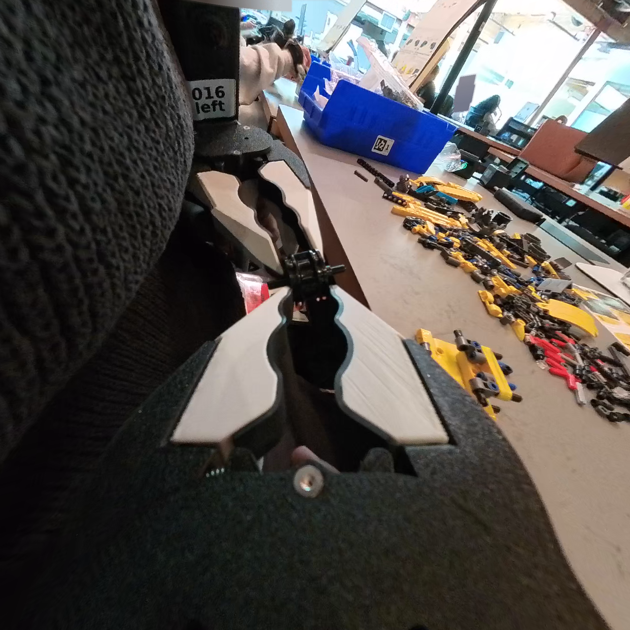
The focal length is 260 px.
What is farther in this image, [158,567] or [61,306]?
[61,306]

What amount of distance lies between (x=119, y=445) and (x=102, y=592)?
1.15 inches

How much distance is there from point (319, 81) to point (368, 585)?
774 millimetres

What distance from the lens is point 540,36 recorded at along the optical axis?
4570 millimetres

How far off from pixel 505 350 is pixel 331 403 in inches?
6.51

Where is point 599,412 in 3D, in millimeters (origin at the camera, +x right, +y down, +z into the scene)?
(218, 75, 202)

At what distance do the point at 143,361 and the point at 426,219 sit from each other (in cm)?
38.9

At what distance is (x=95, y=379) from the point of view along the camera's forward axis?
0.385 ft

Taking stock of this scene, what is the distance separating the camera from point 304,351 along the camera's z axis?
16.2cm

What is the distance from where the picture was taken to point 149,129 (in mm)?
83

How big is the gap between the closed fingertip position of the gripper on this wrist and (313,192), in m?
0.250

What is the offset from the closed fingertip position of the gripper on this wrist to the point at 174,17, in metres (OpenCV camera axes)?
(-0.082, -0.159, 0.001)

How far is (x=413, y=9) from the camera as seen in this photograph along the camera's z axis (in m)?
4.272

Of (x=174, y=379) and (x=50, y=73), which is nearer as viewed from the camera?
(x=50, y=73)

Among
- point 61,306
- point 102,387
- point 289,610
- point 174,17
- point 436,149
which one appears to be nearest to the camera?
point 289,610

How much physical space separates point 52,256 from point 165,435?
50mm

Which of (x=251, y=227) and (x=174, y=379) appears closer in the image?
(x=174, y=379)

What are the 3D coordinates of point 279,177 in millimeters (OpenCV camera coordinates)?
(-26, -101, 193)

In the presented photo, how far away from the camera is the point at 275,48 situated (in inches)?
30.74

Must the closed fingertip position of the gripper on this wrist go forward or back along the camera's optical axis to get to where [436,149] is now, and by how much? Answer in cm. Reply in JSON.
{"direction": "forward", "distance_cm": 42.2}

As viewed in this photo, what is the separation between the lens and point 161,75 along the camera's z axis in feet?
0.266

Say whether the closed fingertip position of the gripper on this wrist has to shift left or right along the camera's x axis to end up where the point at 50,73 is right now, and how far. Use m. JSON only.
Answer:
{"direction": "left", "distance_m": 0.053}

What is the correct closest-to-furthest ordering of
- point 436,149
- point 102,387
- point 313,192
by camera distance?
point 102,387 → point 313,192 → point 436,149

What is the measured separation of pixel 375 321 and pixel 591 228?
2.368 meters

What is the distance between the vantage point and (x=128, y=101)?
7.3cm

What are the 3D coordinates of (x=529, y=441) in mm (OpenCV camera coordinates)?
(133, 78, 164)

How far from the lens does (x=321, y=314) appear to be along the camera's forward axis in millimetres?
154
